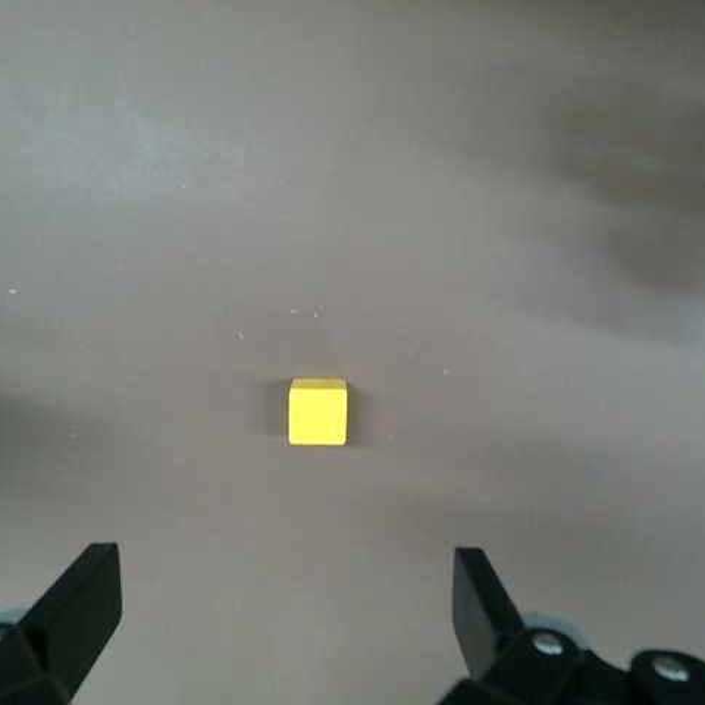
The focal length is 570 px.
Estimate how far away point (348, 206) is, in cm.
50.6
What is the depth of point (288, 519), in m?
0.554
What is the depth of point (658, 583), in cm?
55.0
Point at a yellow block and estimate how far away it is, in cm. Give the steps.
Position in the image: (317, 411)
Opposite edges: (318, 378), (318, 445)
Apparent size = 445 - 378 = 67 px
Actual size ≈ 6.0 cm
Depth = focal length × actual size / apparent size = 570 × 6.0 / 67 = 51.0 cm
